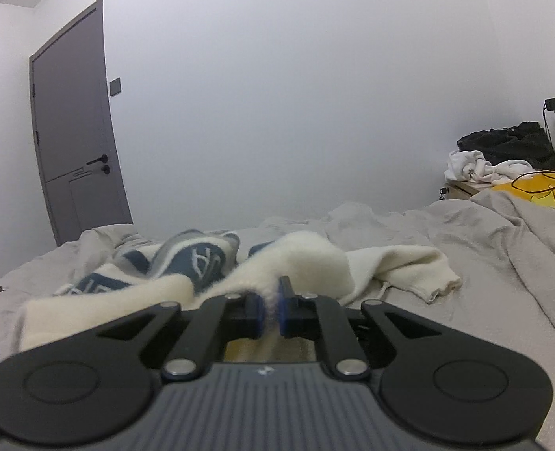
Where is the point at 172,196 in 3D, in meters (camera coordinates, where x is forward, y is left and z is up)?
(1.384, 0.516, 0.141)

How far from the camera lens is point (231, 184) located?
1280 millimetres

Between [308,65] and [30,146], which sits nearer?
[308,65]

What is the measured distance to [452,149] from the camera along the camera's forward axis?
3.368 feet

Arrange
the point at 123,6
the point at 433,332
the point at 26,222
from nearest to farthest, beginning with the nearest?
the point at 433,332 → the point at 123,6 → the point at 26,222

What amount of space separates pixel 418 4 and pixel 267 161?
0.962 meters

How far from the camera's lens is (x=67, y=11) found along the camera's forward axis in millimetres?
1189

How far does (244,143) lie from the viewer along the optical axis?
120.4cm

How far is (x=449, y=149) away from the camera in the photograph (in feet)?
3.378

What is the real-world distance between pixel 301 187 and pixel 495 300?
0.965 metres

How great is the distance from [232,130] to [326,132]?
39.6 cm

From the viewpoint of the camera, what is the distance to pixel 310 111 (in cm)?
110.0

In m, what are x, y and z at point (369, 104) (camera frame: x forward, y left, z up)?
(1.040, -0.362, 0.466)

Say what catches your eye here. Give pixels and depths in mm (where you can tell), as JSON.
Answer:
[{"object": "rumpled grey bedsheet", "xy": [479, 269], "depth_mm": 360}, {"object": "grey door", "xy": [77, 127], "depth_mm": 1453}, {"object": "yellow cloth", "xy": [550, 192]}]

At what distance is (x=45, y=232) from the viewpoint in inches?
71.51

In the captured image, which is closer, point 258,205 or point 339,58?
point 339,58

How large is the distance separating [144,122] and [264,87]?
0.639 meters

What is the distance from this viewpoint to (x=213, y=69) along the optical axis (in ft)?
3.701
